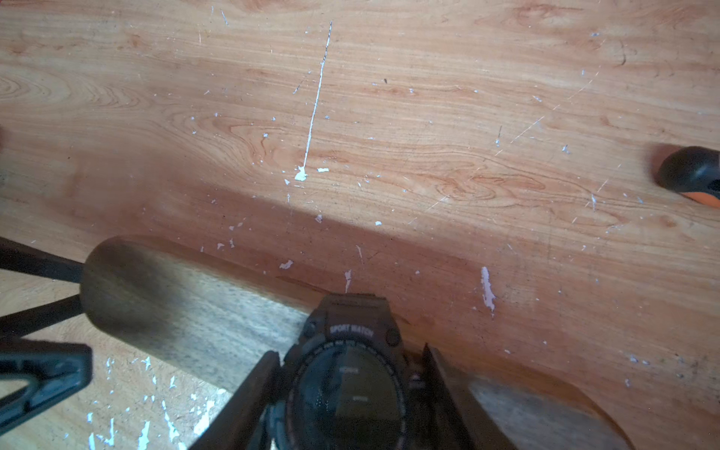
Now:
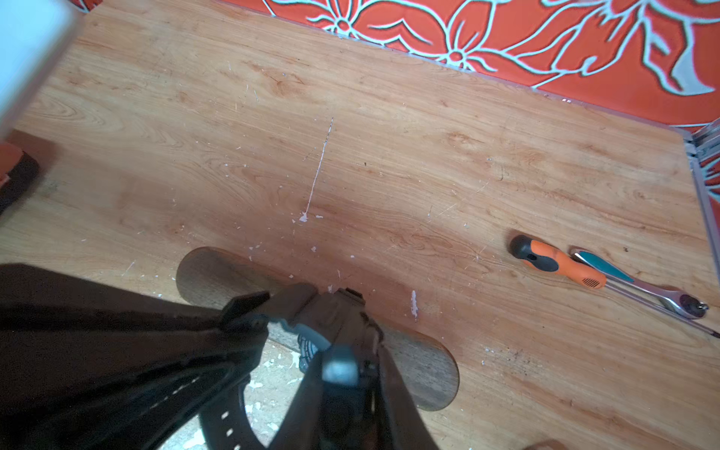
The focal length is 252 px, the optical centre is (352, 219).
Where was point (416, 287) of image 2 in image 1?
[489, 260]
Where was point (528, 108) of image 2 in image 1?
out of view
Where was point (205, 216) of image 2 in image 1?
[170, 192]
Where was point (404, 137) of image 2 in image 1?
[443, 29]
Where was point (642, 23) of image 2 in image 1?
out of view
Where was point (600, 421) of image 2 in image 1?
out of view
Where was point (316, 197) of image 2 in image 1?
[317, 142]
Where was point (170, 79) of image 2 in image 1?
[120, 22]
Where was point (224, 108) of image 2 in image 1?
[185, 43]
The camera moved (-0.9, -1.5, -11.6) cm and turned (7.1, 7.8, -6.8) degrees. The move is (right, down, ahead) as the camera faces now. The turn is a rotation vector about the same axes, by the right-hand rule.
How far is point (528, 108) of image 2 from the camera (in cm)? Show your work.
Same point in image 1: out of view, so can't triangulate
Estimated depth ≈ 44.4 cm
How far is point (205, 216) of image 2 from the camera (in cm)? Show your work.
Same point in image 1: (170, 192)
Lens distortion: small
With the camera's turn undone = (170, 192) rotated by (-7.1, -7.8, 6.8) degrees = (118, 196)
Disparity in x = 118 - 205 = -87 px
Pixels from centre = 118 - 352 = -234 px
Depth = (focal length · move right - pixels from centre · move ahead) / disparity = (252 · (-0.9) - (-234) · (-11.6)) / (-87) = (-226.8 - 2714.4) / (-87) = -2941.2 / (-87) = 33.8 cm
